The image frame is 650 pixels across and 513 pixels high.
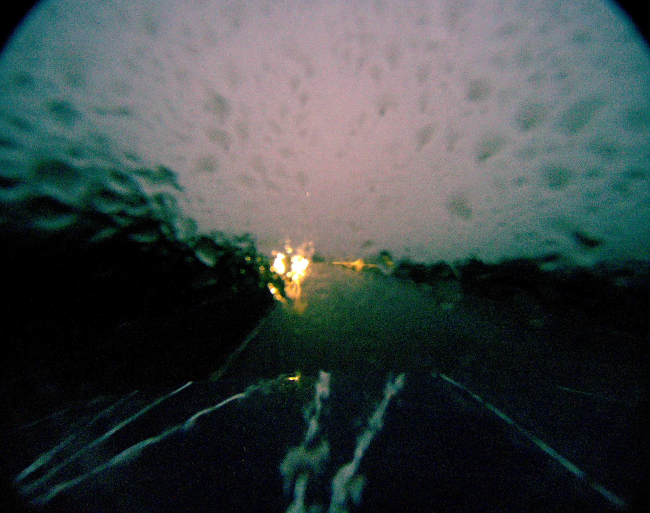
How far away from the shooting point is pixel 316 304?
25.1ft

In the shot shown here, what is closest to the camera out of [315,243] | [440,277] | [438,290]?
[315,243]

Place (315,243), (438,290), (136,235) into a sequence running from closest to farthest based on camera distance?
1. (315,243)
2. (136,235)
3. (438,290)

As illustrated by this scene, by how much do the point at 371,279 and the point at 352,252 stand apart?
42.9ft

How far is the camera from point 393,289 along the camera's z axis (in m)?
11.1

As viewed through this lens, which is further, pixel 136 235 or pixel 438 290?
pixel 438 290

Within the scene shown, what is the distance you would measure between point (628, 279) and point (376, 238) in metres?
68.7

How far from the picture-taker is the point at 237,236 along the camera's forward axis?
1153 inches

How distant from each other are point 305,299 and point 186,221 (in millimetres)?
5991

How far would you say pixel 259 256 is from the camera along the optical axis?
32.0 m

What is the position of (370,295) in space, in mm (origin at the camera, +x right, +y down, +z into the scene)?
(1818, 1513, 9497)

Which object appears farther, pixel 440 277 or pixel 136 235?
pixel 440 277

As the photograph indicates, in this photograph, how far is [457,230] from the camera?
2.47 m

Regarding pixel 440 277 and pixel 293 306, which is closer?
pixel 293 306

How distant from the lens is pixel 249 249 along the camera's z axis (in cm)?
3018

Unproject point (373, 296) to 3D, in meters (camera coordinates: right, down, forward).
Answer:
(1.89, 1.50, 9.13)

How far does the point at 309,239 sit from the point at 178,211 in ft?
25.7

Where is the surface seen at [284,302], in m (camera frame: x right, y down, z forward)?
(-1.61, 1.67, 8.85)

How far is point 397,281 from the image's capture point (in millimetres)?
13844

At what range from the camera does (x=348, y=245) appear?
9.26 ft

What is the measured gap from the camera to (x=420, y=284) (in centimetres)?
1279

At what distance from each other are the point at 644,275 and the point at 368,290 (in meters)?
61.5

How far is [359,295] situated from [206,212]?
824 centimetres
